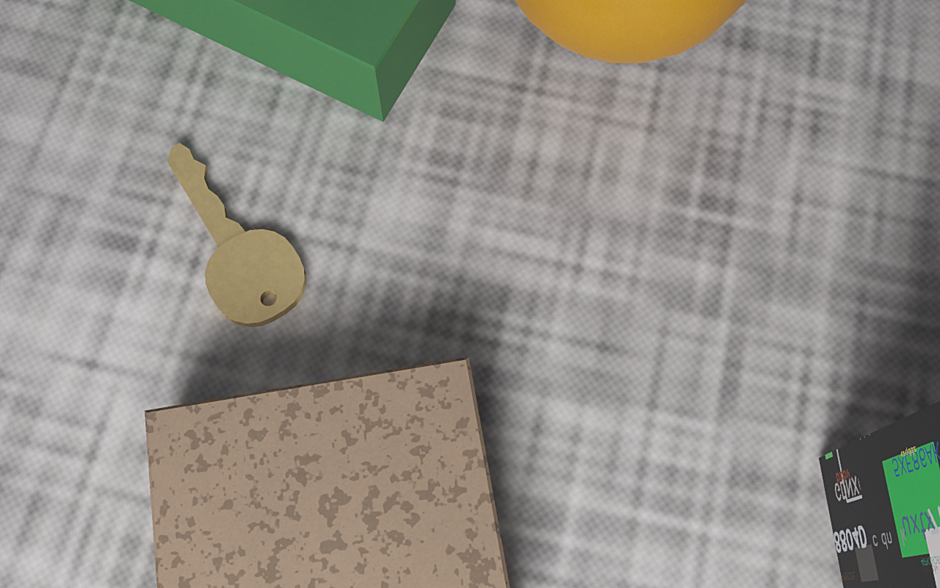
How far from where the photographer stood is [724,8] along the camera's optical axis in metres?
0.232

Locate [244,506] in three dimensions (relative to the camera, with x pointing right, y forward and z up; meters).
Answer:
(-0.047, 0.209, -0.045)

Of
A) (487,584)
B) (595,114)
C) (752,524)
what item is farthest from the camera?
(595,114)

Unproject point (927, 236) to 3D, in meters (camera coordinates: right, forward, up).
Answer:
(0.116, 0.252, 0.015)

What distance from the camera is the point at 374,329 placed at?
24.4cm

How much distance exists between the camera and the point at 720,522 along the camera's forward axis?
23.0 cm

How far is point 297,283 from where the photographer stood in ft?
0.800

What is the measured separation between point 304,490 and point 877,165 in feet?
0.547

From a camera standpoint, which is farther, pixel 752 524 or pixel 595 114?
pixel 595 114

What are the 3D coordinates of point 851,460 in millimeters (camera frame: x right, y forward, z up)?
(82, 215, -36)

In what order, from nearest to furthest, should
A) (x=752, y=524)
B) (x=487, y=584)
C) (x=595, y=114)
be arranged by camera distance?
(x=487, y=584), (x=752, y=524), (x=595, y=114)

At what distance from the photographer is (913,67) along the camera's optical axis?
268 mm

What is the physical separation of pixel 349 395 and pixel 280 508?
2.8 centimetres

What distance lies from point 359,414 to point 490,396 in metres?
0.037

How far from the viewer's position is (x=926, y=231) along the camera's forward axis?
0.253m

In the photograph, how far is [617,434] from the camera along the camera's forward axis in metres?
0.236

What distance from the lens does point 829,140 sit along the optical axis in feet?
0.856

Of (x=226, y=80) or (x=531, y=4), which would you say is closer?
(x=531, y=4)

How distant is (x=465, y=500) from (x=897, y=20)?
0.178m

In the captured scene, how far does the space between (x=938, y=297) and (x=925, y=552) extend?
8.5 centimetres

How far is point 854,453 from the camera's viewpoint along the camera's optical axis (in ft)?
0.698

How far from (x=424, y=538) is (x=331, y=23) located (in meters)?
0.123
